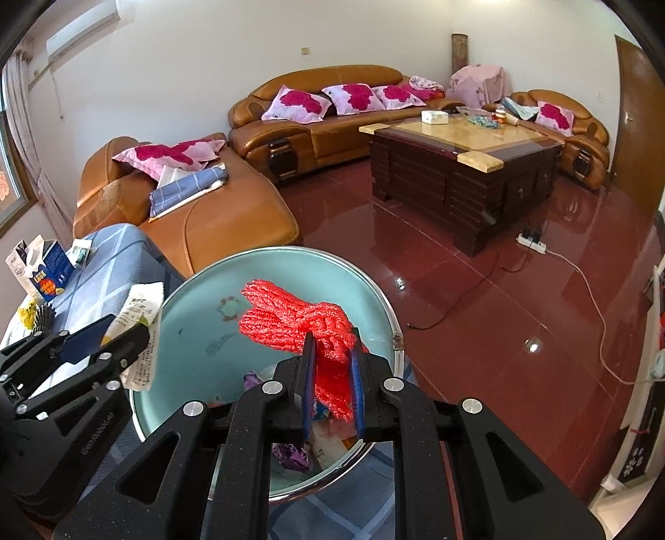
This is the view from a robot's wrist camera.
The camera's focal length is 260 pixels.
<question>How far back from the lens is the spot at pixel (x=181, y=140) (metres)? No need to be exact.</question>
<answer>~1.95 metres</answer>
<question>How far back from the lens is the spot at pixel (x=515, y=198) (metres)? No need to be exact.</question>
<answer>~0.99 metres</answer>
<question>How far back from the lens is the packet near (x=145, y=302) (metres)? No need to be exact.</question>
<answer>~0.16 metres</answer>
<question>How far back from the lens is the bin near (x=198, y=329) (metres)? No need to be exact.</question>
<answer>~0.25 metres</answer>
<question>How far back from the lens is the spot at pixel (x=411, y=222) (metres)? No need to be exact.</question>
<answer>~1.29 metres</answer>
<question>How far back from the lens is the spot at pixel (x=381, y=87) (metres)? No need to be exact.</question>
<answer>~2.08 metres</answer>
